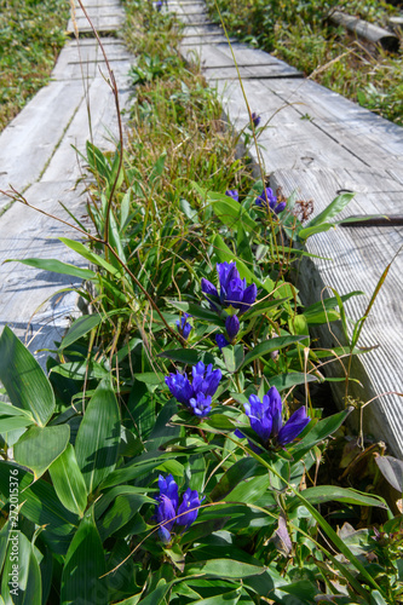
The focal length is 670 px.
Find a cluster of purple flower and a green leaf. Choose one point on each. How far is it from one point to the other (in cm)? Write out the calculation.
Cluster of purple flower: pixel (229, 298), depth ~ 83.6 cm
Green leaf: pixel (98, 436), depth ~ 78.8 cm
Gap across the image ~ 22.7 cm
Depth gap = 83.6 - 78.8 = 4.8 cm
Total distance = sqrt(gap across the image**2 + depth gap**2) = sqrt(22.7**2 + 4.8**2) = 23.2 cm
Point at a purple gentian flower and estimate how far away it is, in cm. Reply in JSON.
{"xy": [274, 419], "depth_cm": 71.2}
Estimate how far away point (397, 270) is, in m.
1.088
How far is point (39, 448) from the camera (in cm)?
72.1
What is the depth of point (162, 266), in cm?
114.3
